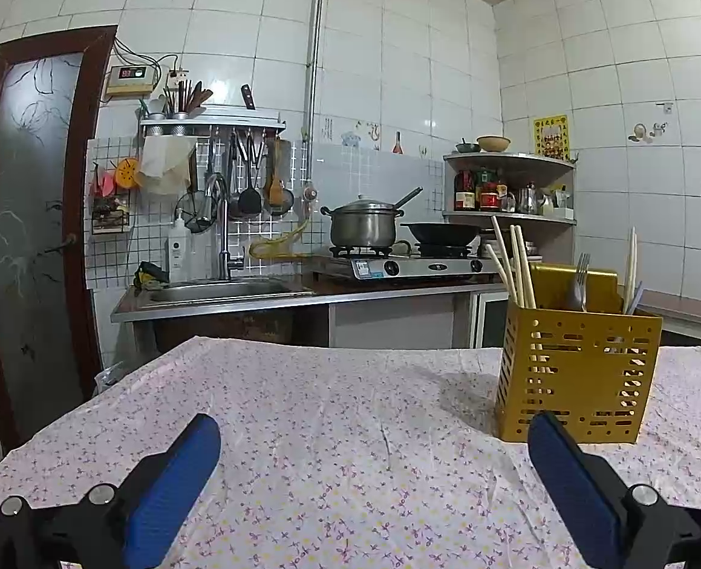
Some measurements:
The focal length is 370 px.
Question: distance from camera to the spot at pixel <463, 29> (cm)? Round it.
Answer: 196 cm

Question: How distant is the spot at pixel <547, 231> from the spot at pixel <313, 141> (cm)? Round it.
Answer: 141 cm

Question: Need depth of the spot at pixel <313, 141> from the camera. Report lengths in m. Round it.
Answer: 1.59 m

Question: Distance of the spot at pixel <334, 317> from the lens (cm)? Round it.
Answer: 112 cm

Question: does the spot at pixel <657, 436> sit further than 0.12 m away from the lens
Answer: Yep

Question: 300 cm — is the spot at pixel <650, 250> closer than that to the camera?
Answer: Yep

